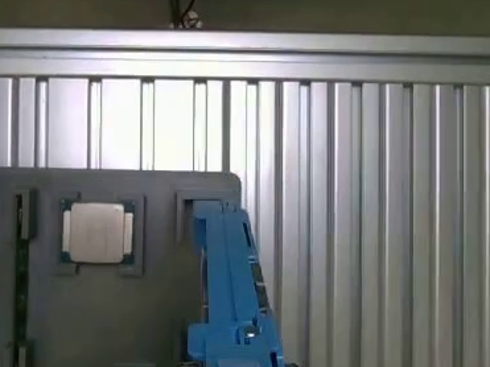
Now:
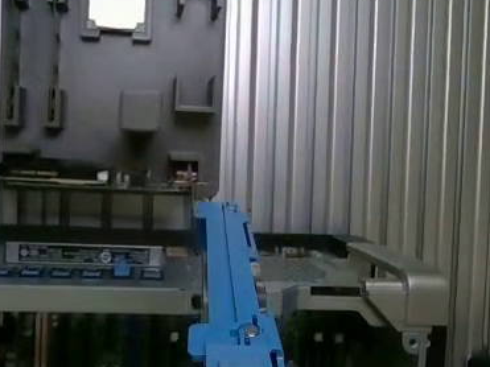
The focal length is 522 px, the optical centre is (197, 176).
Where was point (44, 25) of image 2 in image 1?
[6, 262]
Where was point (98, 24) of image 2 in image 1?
[74, 258]
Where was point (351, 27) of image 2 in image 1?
[406, 234]
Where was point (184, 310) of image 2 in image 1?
out of view
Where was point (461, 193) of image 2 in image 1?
out of view
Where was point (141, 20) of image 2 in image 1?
[129, 250]
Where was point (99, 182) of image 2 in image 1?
out of view
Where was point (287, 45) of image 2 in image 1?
[321, 264]
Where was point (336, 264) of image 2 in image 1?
out of view
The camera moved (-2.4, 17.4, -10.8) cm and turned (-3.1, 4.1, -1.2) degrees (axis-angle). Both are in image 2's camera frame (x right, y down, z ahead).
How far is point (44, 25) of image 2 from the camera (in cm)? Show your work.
Match in image 1: (6, 262)
Lens distortion: small
Corrected for the turn = (6, 262) rotated by (3.1, -4.1, 1.2) degrees = (-38, 231)
Disparity in y = 231 - 25 = 206 px
Pixels from centre = 231 - 176 = 55 px
Depth = (focal length × move down - pixels from centre × move ahead) / disparity = (522 × 17.4 - 55 × (-10.8)) / 206 = (9082.8 - (-594)) / 206 = 9676.8 / 206 = 47.0 cm
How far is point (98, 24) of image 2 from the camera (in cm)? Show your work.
Match in image 1: (74, 258)
Lens distortion: small
Corrected for the turn = (74, 258) rotated by (3.1, -4.1, 1.2) degrees = (33, 228)
Disparity in y = 228 - 24 = 204 px
Pixels from centre = 228 - 176 = 52 px
Depth = (focal length × move down - pixels from centre × move ahead) / disparity = (522 × 17.4 - 52 × (-10.8)) / 204 = (9082.8 - (-561.6)) / 204 = 9644.4 / 204 = 47.3 cm
